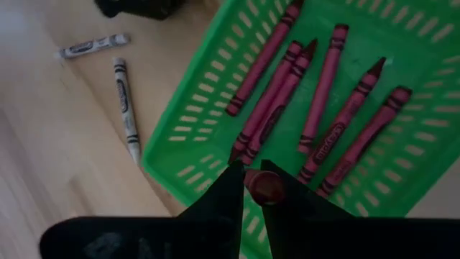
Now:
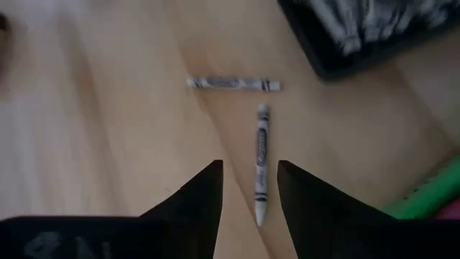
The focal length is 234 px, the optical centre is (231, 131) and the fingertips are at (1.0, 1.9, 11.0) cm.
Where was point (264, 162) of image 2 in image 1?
[126, 108]
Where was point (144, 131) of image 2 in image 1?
[33, 111]
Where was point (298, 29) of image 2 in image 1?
out of view
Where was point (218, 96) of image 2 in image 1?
[85, 60]
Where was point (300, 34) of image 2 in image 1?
out of view
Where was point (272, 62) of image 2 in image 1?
[116, 20]
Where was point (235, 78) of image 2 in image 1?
[91, 42]
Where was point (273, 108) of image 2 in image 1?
[127, 59]
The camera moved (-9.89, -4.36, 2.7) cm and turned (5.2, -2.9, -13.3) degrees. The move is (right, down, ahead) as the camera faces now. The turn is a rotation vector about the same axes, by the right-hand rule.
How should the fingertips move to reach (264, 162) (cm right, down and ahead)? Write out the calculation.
Match in image 1: (126, 108)
Lens distortion: small
Corrected for the turn = (126, 108) rotated by (-5.2, 2.9, 13.3) degrees = (146, 108)
Shift in x = 146 - 264 = -118 px
Pixels from centre = 146 - 231 = -85 px
Depth = (focal length × move right - pixels from centre × move ahead) / shift = (234 × (-9.89) - (-85) × 2.7) / (-118) = (-2314.26 - (-229.5)) / (-118) = -2084.76 / (-118) = 17.7 cm
Right of the camera = (x - centre x) × depth / focal length = (264 - 231) × 17.7 / 234 = 2.5 cm
Down from the camera = (y - centre y) × depth / focal length = (162 - 131) × 17.7 / 234 = 2.3 cm
From the fingertips = (right, down, depth) - fingertips = (2.5, 2.3, 17.7) - (1.0, 1.9, 11.0) = (1.5, 0.4, 6.7) cm
Between the fingers? no
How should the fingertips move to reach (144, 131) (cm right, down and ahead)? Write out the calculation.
Match in image 1: (33, 111)
Lens distortion: small
Corrected for the turn = (33, 111) rotated by (-5.2, 2.9, 13.3) degrees = (61, 91)
Shift in x = 61 - 144 = -83 px
Pixels from centre = 61 - 231 = -170 px
Depth = (focal length × move right - pixels from centre × move ahead) / shift = (234 × (-9.89) - (-170) × 2.7) / (-83) = (-2314.26 - (-459)) / (-83) = -1855.26 / (-83) = 22.4 cm
Right of the camera = (x - centre x) × depth / focal length = (144 - 231) × 22.4 / 234 = -8.3 cm
Down from the camera = (y - centre y) × depth / focal length = (131 - 131) × 22.4 / 234 = 0.0 cm
From the fingertips = (right, down, depth) - fingertips = (-8.3, 0.0, 22.4) - (1.0, 1.9, 11.0) = (-9.3, -1.9, 11.4) cm
Between the fingers? no
